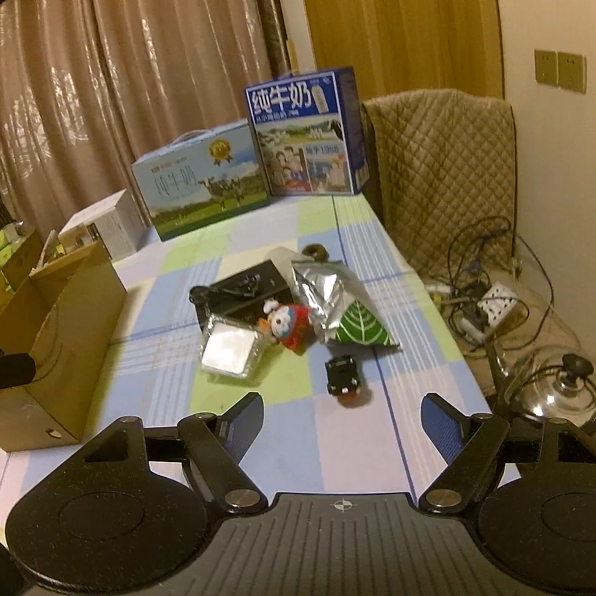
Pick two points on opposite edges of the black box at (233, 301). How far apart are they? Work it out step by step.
Real size ≈ 12.8 cm
Edge pixels: (196, 315), (286, 282)
Size in the image = √((286 − 196)² + (315 − 282)²) = 96 px
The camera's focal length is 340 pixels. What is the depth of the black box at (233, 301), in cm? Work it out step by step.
Depth = focal length × real size / size in the image = 340 × 12.8 / 96 = 45.3 cm
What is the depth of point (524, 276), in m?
0.95
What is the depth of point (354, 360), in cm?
36.8
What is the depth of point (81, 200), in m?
1.39
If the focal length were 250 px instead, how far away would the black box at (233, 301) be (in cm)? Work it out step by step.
Depth = focal length × real size / size in the image = 250 × 12.8 / 96 = 33.3 cm
